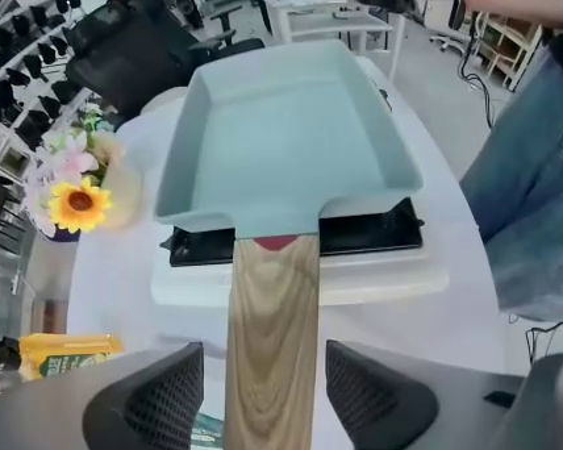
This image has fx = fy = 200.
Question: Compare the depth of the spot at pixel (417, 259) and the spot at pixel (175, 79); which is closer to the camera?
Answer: spot at pixel (417, 259)

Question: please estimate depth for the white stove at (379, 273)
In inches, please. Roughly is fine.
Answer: 6

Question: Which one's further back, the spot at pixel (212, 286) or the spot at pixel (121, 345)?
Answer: spot at pixel (121, 345)

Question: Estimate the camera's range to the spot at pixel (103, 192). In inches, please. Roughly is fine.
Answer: 8

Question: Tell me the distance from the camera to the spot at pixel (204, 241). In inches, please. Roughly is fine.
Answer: 7

